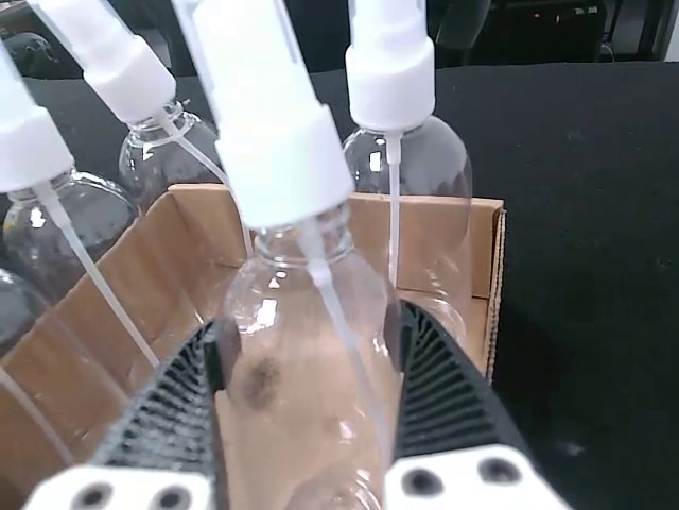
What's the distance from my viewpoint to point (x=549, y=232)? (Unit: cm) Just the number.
22.7
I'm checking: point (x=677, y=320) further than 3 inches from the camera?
Yes.
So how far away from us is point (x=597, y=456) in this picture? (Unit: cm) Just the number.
15.4
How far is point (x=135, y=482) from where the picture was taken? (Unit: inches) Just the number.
3.0
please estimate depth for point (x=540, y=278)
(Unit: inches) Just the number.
8.2
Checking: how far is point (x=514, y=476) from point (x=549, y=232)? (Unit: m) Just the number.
0.172
